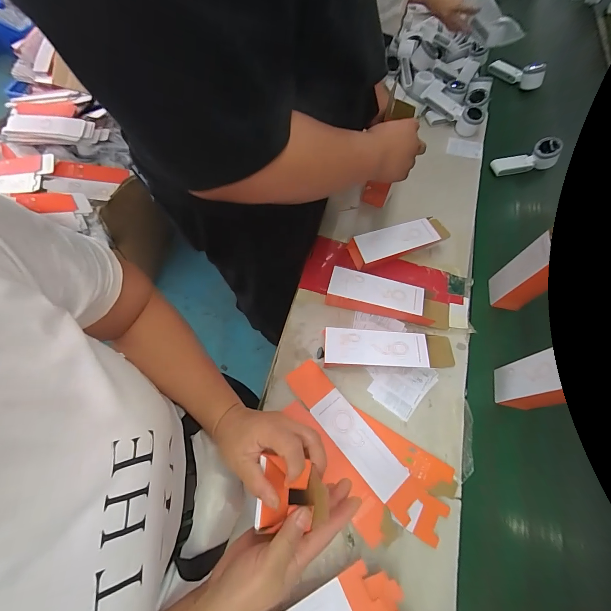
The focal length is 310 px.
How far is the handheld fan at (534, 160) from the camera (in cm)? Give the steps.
Edges: (494, 176), (562, 146)
True size ≈ 19.2 cm
Apparent size = √((562 − 494)² + (176 − 146)²) = 74 px
Distance = focal length × true size / apparent size = 310 × 19.2 / 74 = 80.4 cm
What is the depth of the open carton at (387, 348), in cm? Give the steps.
Edges: (322, 348), (452, 352)
True size ≈ 23.2 cm
Apparent size = √((452 − 322)² + (352 − 348)²) = 130 px
Distance = focal length × true size / apparent size = 310 × 23.2 / 130 = 55.3 cm
